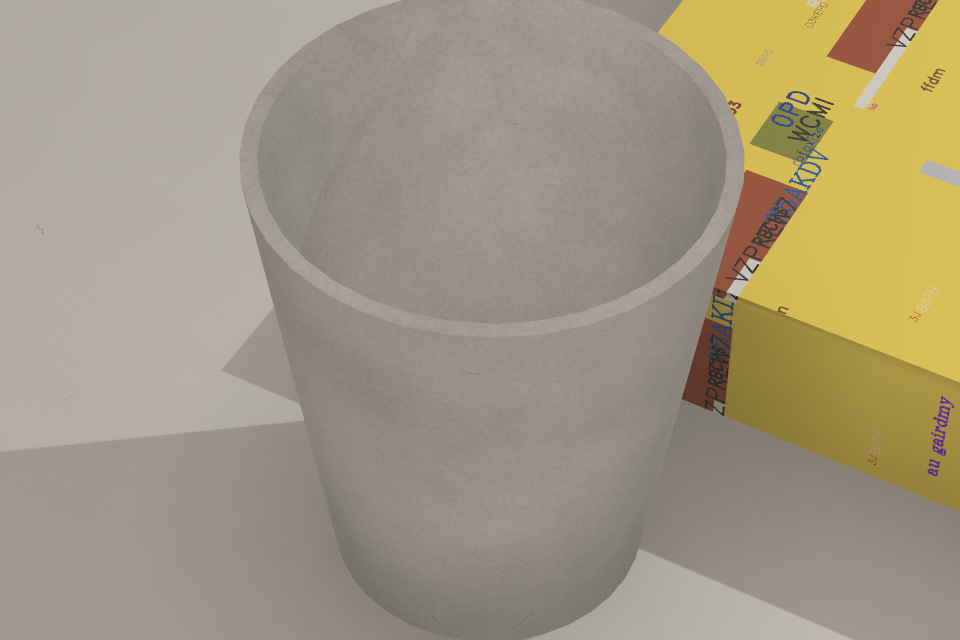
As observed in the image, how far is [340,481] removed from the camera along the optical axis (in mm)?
497

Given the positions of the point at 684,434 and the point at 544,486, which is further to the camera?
the point at 684,434

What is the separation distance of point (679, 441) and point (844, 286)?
0.046 metres

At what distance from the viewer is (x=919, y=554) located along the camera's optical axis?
0.533 m

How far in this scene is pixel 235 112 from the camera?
0.616 m

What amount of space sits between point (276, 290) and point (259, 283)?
0.377 feet

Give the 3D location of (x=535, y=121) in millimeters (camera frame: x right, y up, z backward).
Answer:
(10, 36, -510)

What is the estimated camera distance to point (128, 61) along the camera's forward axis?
0.628 metres

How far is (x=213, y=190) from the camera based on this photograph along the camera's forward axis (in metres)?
0.600

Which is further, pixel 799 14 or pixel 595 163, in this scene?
pixel 799 14

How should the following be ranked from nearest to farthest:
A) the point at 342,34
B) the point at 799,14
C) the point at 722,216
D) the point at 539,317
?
the point at 722,216 < the point at 342,34 < the point at 539,317 < the point at 799,14

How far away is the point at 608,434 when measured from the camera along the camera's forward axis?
0.472 m

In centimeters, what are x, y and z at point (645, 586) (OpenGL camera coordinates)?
(3.1, -5.0, -52.7)

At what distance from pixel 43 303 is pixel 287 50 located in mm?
91

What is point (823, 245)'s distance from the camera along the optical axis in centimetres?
54.2

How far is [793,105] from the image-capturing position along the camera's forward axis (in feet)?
1.868

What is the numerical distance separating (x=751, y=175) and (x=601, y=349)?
4.57 inches
